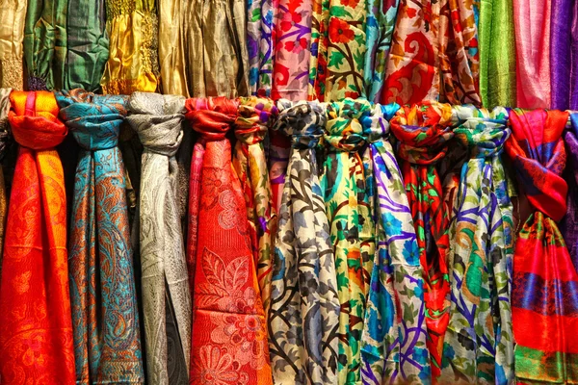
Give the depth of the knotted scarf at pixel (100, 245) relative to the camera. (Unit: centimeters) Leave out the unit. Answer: 188.0
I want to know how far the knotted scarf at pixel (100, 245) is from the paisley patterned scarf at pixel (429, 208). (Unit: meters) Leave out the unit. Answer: 0.697
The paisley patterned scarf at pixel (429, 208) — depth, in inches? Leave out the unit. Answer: 79.3
